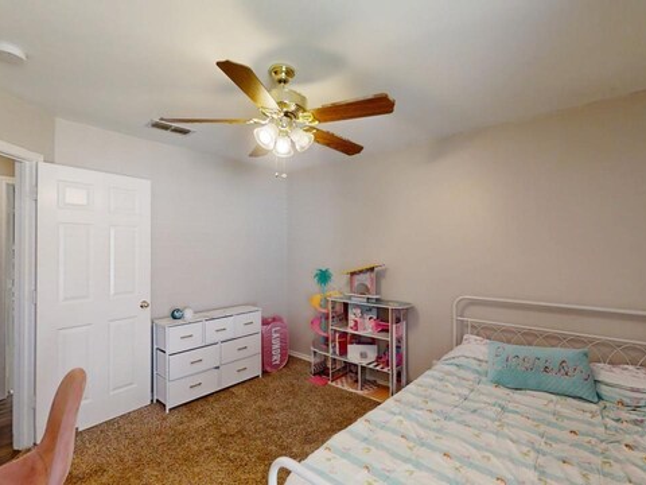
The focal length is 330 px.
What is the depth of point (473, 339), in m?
2.635
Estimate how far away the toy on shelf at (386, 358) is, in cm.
315.3
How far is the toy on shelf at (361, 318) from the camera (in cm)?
327.5
